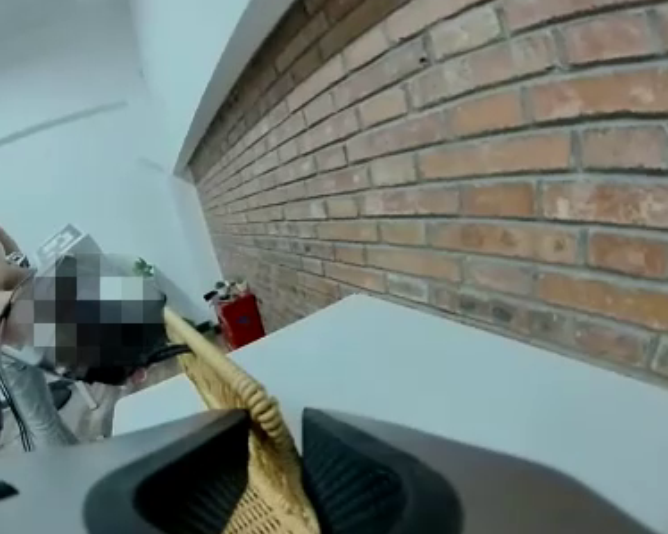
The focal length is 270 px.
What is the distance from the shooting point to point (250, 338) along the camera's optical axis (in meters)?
1.47

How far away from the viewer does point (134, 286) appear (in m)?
0.17

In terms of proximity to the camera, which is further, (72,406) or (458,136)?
(72,406)

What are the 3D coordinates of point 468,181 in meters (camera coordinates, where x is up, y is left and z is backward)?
(0.126, -0.202, -0.387)

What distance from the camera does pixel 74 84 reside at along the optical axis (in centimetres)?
122.8

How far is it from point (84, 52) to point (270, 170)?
2189 millimetres

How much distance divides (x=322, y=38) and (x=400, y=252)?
1.552ft

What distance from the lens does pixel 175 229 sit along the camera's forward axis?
1825 millimetres

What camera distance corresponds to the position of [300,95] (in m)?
0.59

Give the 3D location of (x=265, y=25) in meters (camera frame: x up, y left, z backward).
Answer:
(0.548, 0.127, -0.481)

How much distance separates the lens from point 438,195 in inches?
17.09

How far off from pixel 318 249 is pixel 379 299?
0.786 ft

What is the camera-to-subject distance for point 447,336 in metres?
0.44

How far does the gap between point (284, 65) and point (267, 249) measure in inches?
26.74

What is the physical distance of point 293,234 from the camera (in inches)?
33.63

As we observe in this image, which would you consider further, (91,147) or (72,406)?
(91,147)

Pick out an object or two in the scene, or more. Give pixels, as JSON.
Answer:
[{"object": "wicker lid", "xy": [227, 370]}]

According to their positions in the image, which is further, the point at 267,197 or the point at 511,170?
the point at 267,197
